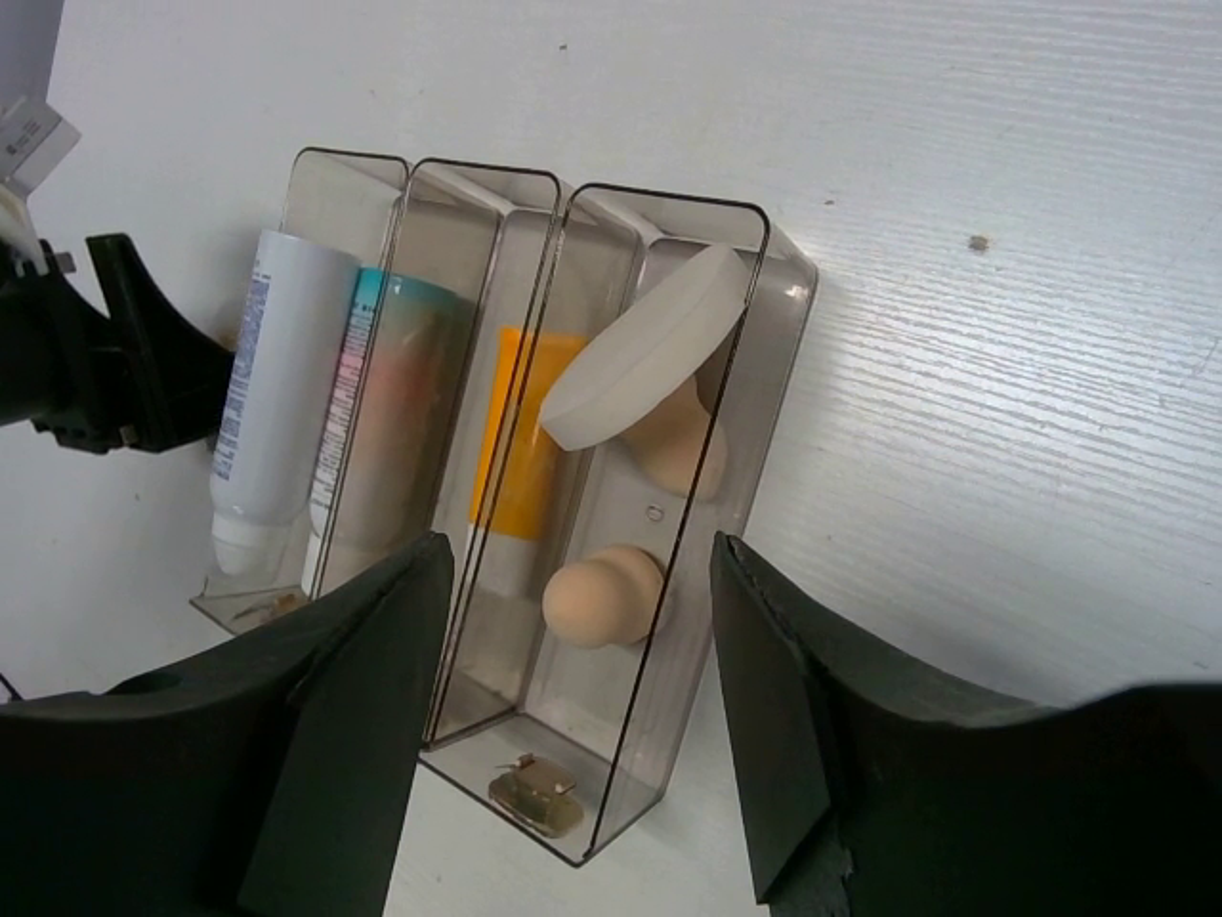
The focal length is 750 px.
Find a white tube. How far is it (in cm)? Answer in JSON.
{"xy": [302, 281], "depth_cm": 32.3}
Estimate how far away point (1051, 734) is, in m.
0.041
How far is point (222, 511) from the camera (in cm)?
33.8
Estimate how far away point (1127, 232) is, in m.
0.233
